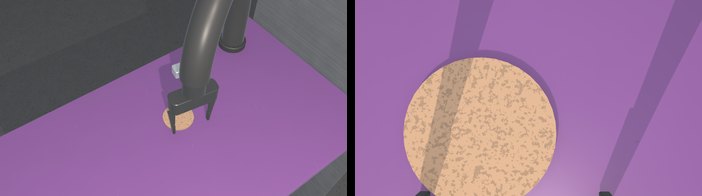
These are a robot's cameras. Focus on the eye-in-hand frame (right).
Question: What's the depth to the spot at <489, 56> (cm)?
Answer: It's roughly 15.7 cm from the lens.

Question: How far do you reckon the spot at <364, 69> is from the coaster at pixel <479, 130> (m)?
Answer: Looks like 0.076 m.

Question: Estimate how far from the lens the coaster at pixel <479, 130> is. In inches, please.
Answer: Maybe 6.0 in.

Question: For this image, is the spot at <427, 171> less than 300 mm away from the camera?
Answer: Yes

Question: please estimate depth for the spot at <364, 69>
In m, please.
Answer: The camera is 0.156 m from the spot at <364, 69>.

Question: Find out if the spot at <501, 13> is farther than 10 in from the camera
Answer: No

